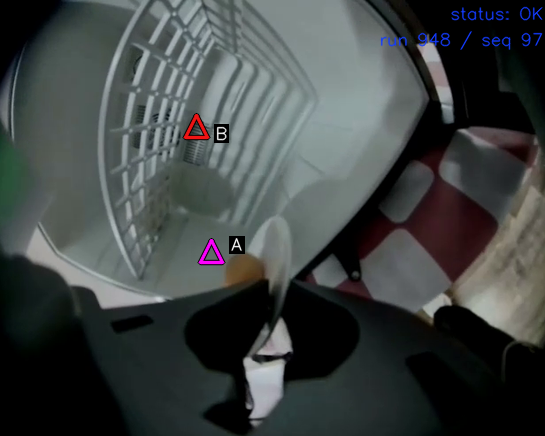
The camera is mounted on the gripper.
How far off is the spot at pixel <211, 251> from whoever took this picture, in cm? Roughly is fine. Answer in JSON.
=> {"answer_cm": 26}
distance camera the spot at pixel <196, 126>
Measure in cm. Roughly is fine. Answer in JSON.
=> {"answer_cm": 20}
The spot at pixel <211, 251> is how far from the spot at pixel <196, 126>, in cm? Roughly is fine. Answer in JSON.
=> {"answer_cm": 25}
